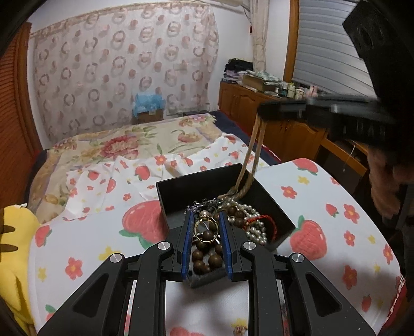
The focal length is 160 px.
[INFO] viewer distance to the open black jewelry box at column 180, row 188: 0.213 metres
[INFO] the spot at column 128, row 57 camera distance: 1.238 metres
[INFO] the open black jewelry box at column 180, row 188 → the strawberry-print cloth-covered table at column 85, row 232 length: 0.169 metres
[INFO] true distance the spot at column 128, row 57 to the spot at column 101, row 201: 1.648 metres
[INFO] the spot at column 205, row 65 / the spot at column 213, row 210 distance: 2.043 metres
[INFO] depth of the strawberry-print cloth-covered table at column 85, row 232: 0.180 metres
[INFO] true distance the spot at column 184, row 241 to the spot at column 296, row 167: 0.349 metres
